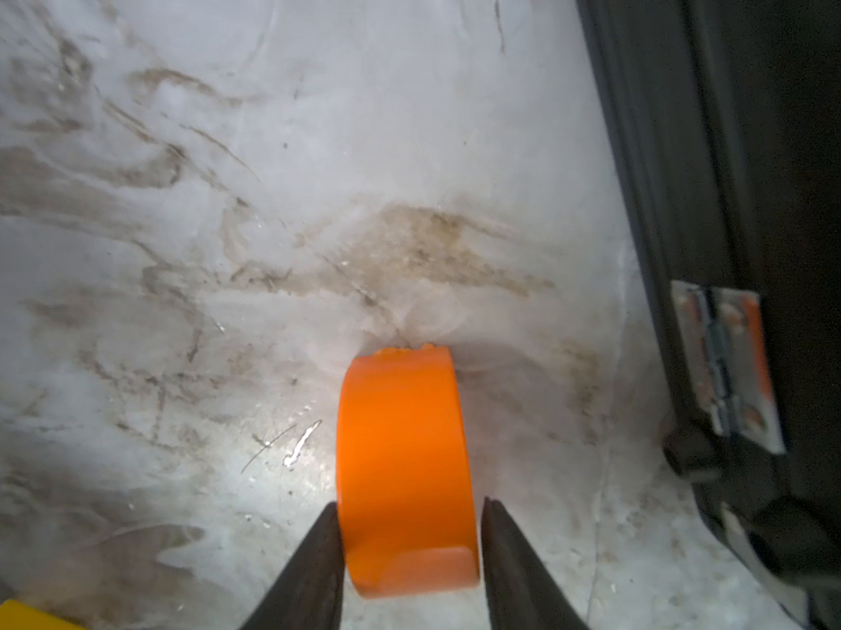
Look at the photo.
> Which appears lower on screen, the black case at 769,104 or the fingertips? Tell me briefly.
In the photo, the fingertips appear lower than the black case at 769,104.
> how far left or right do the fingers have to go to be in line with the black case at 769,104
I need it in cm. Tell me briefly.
Roughly 5.2 centimeters right.
